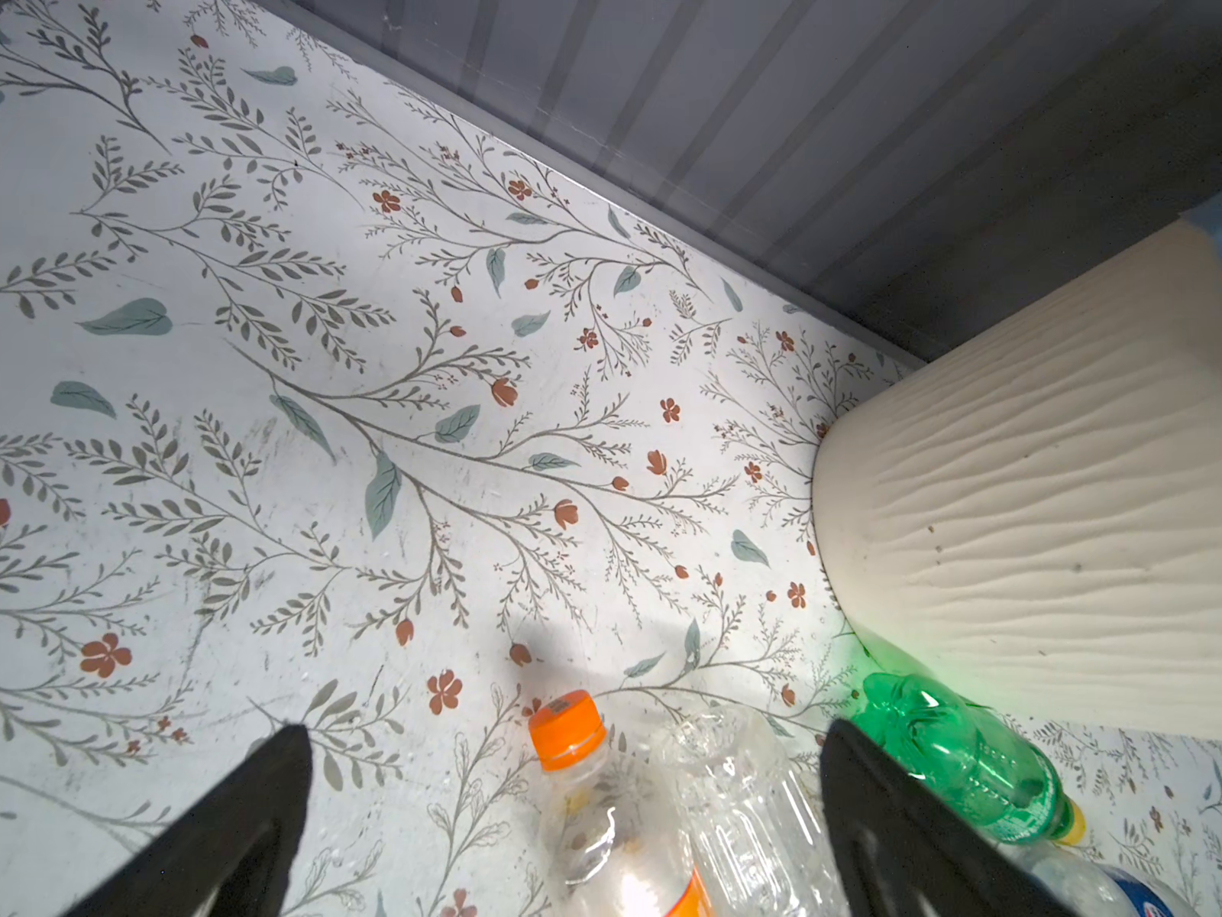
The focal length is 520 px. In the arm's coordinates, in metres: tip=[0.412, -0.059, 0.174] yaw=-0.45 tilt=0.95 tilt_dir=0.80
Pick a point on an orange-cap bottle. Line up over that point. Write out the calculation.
Orange-cap bottle: at (567, 730)
Spot straight below the gripper: (415, 727)
Gap right in the image ≈ 0.054 m
Gap up in the image ≈ -0.001 m
Image right, in the arm's axes = (cos(yaw), sin(yaw)) = (cos(-0.45), sin(-0.45)) = (0.900, -0.435)
Image up, in the arm's axes = (-sin(yaw), cos(yaw)) = (0.435, 0.900)
Move = gap right * image right + gap up * image up = 0.054 * (0.900, -0.435) + (-0.001) * (0.435, 0.900) = (0.048, -0.024) m
New position = tip + move = (0.412, -0.059) + (0.048, -0.024) = (0.460, -0.083) m
Distance to move = sqrt(0.048^2 + (-0.024)^2) = 0.054 m
Already lined up (within 0.02 m)? 0.054 >= 0.02, so no
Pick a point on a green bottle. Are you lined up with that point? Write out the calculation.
Green bottle: at (957, 755)
Spot straight below the gripper: (415, 727)
Gap right in the image ≈ 0.279 m
Gap up in the image ≈ -0.017 m
Image right, in the arm's axes = (cos(yaw), sin(yaw)) = (cos(-0.45), sin(-0.45)) = (0.900, -0.435)
Image up, in the arm's axes = (-sin(yaw), cos(yaw)) = (0.435, 0.900)
Move = gap right * image right + gap up * image up = 0.279 * (0.900, -0.435) + (-0.017) * (0.435, 0.900) = (0.244, -0.137) m
New position = tip + move = (0.412, -0.059) + (0.244, -0.137) = (0.656, -0.196) m
Distance to move = sqrt(0.244^2 + (-0.137)^2) = 0.280 m
Lined up (within 0.02 m)? 0.280 >= 0.02, so no
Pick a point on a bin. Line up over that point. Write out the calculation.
Bin: at (1060, 516)
Spot straight below the gripper: (415, 727)
Gap right in the image ≈ 0.260 m
Gap up in the image ≈ 0.080 m
Image right, in the arm's axes = (cos(yaw), sin(yaw)) = (cos(-0.45), sin(-0.45)) = (0.900, -0.435)
Image up, in the arm's axes = (-sin(yaw), cos(yaw)) = (0.435, 0.900)
Move = gap right * image right + gap up * image up = 0.260 * (0.900, -0.435) + 0.080 * (0.435, 0.900) = (0.269, -0.041) m
New position = tip + move = (0.412, -0.059) + (0.269, -0.041) = (0.681, -0.100) m
Distance to move = sqrt(0.269^2 + (-0.041)^2) = 0.272 m
Already lined up (within 0.02 m)? 0.272 >= 0.02, so no
